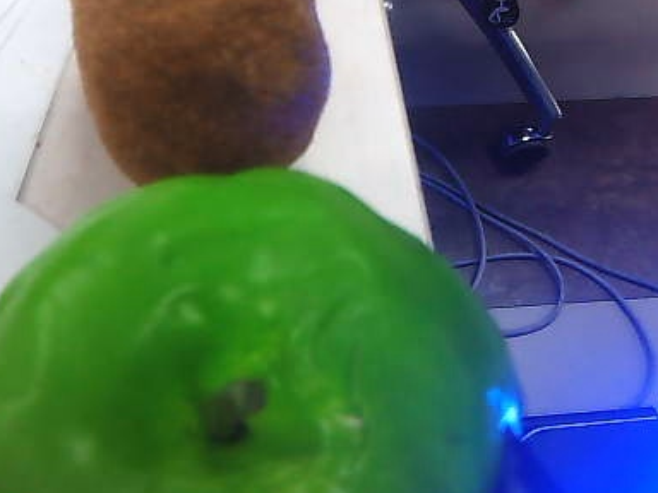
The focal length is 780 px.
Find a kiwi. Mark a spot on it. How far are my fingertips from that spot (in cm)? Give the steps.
Where the fingertips would meet: at (219, 445), depth ≈ 9.5 cm
Kiwi: at (199, 36), depth ≈ 13.6 cm
Forward = object depth - fingertip depth = 13.6 - 9.5 = 4.1 cm
Right of the fingertips ≈ -0.8 cm
Down from the fingertips ≈ -5.5 cm
Straight-line distance = sqrt(forward^2 + right^2 + down^2) = sqrt(4.1^2 + (-0.8)^2 + (-5.5)^2) = 6.9 cm
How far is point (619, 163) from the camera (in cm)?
107.6
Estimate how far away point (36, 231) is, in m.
0.170
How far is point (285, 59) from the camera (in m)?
0.142
